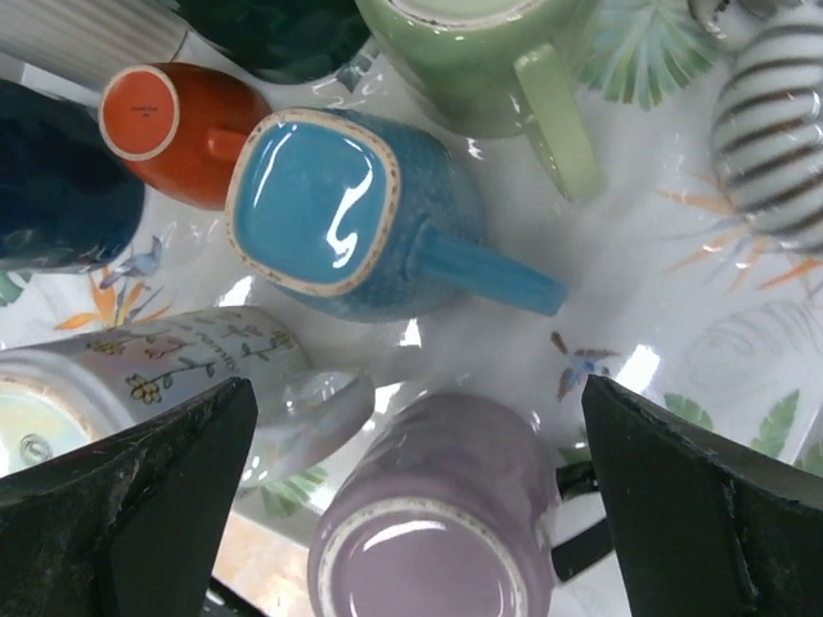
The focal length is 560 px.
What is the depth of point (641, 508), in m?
0.111
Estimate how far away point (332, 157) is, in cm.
15.3
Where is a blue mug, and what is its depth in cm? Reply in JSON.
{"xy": [13, 193], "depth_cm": 22.1}
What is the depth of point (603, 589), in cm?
25.7
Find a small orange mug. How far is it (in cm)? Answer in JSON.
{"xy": [180, 112], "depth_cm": 21.6}
